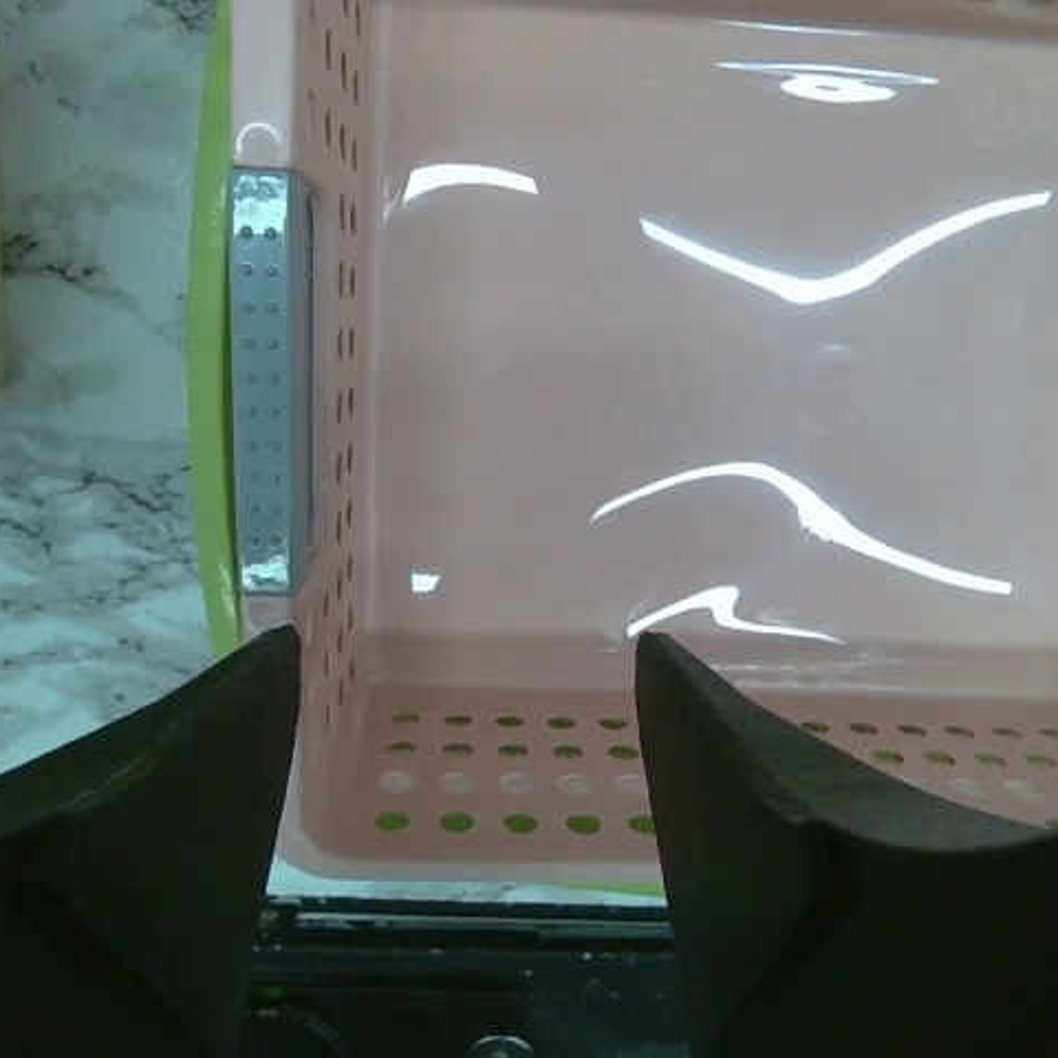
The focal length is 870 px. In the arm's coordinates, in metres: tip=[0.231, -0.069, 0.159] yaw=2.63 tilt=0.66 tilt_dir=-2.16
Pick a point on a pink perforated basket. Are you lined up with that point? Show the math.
Pink perforated basket: pixel (754, 329)
Going straight down, the gripper lands at: (458, 527)
Offset right in the image ≈ 0.085 m
Offset up in the image ≈ 0.057 m
Image right, in the arm's axes = (cos(yaw), sin(yaw)) = (cos(2.63), sin(2.63)) = (-0.872, 0.490)
Image up, in the arm's axes = (-sin(yaw), cos(yaw)) = (-0.490, -0.872)
Move = offset right × image right + offset up × image up = 0.085 × (-0.872, 0.490) + 0.057 × (-0.490, -0.872) = (-0.102, -0.008) m
New position = tip + move = (0.231, -0.069) + (-0.102, -0.008) = (0.129, -0.077) m
Distance to move = √((-0.102)² + (-0.008)²) = 0.102 m
Lined up (within 0.02 m)? 0.102 ≥ 0.02, so no
